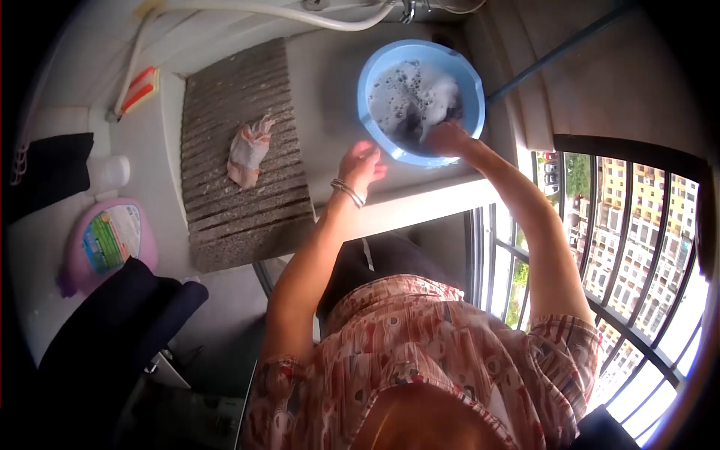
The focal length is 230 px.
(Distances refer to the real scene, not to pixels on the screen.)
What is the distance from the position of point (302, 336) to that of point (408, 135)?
427 mm

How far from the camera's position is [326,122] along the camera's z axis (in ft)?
1.600

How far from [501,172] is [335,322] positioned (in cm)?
38.5

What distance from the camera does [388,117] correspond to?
18.21 inches

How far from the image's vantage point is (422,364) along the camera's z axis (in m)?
0.165

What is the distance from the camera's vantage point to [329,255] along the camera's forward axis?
0.330 meters

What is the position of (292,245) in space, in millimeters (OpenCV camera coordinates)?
(-121, 36, 394)

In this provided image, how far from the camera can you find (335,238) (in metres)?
0.333

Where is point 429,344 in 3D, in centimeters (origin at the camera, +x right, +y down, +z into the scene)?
(6.8, 12.0, 20.3)

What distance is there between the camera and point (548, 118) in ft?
1.043

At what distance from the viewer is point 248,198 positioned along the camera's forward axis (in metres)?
0.390

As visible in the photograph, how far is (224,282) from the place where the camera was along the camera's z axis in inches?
51.52

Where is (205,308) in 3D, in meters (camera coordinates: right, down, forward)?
(-1.115, 0.600, 1.299)

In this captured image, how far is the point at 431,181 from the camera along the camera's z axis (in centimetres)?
52.3
